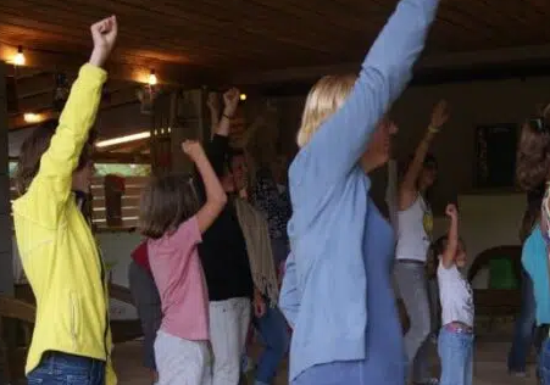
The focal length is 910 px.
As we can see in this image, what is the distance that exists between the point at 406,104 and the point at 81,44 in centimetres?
444

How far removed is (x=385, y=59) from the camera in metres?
1.62

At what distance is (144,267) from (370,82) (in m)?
3.65

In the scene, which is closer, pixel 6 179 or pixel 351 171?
pixel 351 171

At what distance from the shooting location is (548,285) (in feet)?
11.1

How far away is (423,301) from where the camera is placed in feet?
18.8

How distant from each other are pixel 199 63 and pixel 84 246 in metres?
5.72

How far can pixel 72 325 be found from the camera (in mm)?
2688

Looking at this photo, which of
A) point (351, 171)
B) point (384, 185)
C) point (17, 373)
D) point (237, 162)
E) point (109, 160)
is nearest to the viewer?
point (351, 171)

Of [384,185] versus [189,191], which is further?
[384,185]

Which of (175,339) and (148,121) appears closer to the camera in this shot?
(175,339)

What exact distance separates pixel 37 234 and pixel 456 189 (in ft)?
26.3

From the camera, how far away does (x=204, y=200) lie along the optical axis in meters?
5.21

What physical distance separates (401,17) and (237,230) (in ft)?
10.1

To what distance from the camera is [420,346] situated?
576 centimetres

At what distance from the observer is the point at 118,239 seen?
35.6 feet

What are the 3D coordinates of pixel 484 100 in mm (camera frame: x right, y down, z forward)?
(2356, -1036, 10116)

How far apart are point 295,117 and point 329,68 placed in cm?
192

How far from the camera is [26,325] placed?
19.8 ft

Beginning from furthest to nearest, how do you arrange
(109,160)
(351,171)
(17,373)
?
1. (109,160)
2. (17,373)
3. (351,171)

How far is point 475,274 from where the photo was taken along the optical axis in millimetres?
9425

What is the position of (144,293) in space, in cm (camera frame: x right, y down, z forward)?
(-80, 62, 576)

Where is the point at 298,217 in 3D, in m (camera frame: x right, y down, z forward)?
(0.05, 0.05, 1.78)
